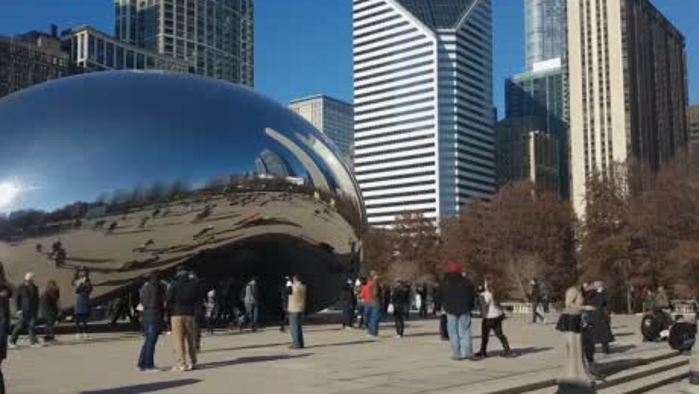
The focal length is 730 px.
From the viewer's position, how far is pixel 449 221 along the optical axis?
251 feet

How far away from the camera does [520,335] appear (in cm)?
1996

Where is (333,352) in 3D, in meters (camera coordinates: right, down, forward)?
(-0.31, 3.00, 13.95)

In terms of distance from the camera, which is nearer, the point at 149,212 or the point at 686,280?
the point at 149,212

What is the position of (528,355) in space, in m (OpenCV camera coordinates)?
(3.47, 3.07, 14.06)

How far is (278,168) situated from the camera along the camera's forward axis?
60.8 ft

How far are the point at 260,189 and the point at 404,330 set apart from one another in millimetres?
6186

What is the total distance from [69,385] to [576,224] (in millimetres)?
53207

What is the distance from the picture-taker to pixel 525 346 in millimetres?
16206

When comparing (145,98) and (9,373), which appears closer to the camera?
(9,373)

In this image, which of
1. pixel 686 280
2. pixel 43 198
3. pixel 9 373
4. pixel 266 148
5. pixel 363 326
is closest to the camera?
pixel 9 373

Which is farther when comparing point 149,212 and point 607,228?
point 607,228

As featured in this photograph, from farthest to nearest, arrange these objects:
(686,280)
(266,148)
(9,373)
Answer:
(686,280) > (266,148) > (9,373)

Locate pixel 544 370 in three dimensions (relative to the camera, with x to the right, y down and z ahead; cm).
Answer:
(309, 274, 1146)

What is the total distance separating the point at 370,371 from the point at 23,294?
7.73 metres

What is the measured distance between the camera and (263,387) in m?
9.27

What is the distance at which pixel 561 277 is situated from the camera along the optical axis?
202 ft

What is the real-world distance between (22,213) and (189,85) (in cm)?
547

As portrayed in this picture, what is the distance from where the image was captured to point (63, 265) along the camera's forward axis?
51.9 ft

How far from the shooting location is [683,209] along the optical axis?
51.0m

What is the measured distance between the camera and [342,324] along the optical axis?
2232 cm

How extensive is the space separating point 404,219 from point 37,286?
211 feet

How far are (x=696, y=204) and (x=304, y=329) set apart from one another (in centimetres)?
3994
